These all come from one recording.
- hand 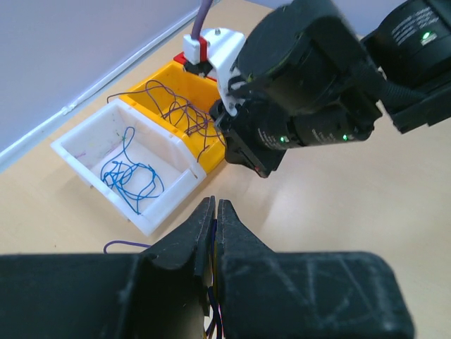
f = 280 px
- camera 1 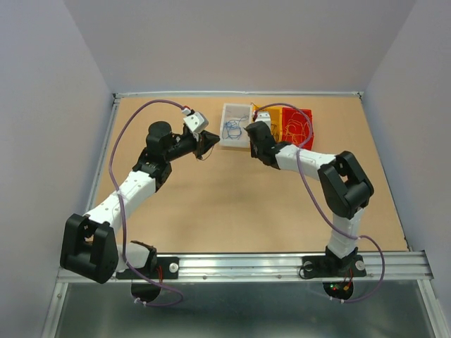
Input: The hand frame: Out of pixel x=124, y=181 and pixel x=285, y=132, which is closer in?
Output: Pixel x=285, y=132
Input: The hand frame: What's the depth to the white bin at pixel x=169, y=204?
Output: Approximately 37 cm
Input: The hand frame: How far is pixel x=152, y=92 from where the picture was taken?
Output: Approximately 46 cm
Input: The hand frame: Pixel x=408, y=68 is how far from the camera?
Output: Approximately 18 cm
